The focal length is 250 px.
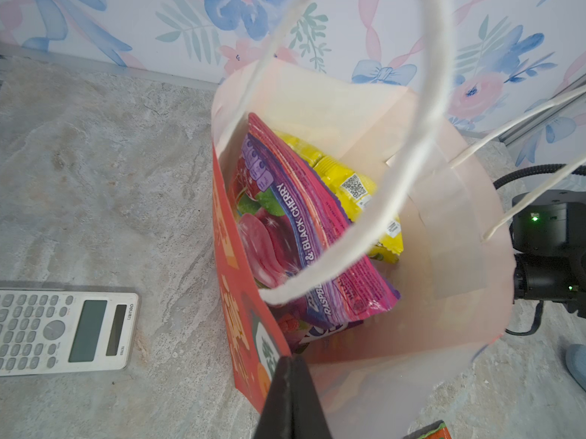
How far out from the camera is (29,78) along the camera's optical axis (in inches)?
14.95

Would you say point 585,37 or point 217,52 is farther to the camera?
point 585,37

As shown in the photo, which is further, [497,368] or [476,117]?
[476,117]

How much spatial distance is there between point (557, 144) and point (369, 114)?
80.3 cm

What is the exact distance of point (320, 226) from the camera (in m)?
0.145

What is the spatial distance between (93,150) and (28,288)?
0.616ft

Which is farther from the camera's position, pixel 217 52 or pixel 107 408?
pixel 217 52

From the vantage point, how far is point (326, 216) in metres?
0.144

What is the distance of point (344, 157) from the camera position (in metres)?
0.238

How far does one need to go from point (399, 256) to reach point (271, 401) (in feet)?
0.606

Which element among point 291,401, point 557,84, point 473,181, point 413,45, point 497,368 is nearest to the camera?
point 291,401

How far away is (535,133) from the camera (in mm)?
716

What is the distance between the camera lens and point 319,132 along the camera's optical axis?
8.20 inches

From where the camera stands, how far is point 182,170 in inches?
15.63

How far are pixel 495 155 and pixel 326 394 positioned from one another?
83.3 cm

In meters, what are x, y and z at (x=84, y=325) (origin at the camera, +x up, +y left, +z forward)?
(-0.110, 0.231, 0.276)

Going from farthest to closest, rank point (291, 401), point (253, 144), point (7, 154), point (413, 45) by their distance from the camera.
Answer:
point (413, 45) → point (7, 154) → point (253, 144) → point (291, 401)

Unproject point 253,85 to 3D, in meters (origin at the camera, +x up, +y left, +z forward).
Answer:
(0.074, 0.023, 0.150)

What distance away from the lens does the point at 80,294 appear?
0.939 ft

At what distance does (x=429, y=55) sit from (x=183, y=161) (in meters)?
0.507

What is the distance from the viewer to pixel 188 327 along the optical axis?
0.317 metres

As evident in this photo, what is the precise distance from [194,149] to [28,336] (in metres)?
0.294

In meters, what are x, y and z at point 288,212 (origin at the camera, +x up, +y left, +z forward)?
(0.004, 0.003, 0.157)
